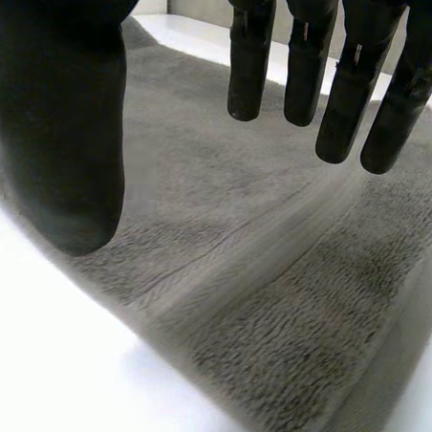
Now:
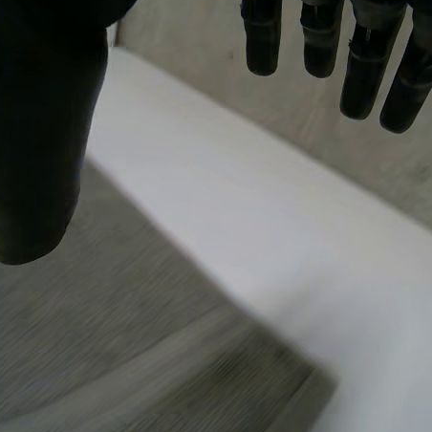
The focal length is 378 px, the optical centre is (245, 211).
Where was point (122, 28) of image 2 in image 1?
out of view
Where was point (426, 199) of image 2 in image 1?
out of view
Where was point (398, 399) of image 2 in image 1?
out of view
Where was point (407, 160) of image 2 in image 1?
out of view
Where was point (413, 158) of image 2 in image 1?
out of view
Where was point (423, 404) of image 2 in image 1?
out of view
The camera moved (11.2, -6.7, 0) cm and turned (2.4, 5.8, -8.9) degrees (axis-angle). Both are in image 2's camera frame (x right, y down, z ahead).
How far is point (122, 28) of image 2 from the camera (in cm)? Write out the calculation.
In image 1: out of view, so can't triangulate
Depth by eye ≈ 90.8 cm
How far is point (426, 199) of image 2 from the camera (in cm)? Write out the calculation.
In image 1: out of view, so can't triangulate
Depth by eye ≈ 56.9 cm
